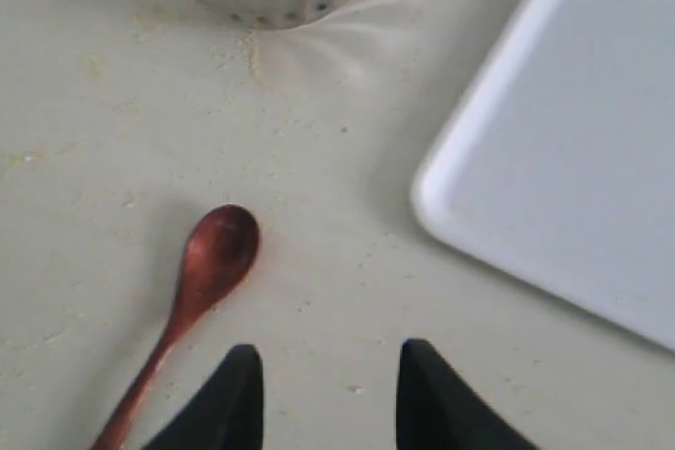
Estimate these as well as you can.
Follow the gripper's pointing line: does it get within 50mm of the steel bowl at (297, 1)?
no
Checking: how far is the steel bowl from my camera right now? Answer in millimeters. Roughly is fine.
Its depth is about 349mm.
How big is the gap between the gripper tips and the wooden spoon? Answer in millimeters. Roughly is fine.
The gap is 227mm.
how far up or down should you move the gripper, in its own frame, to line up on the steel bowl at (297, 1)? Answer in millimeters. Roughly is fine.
The gripper should go 65mm up.
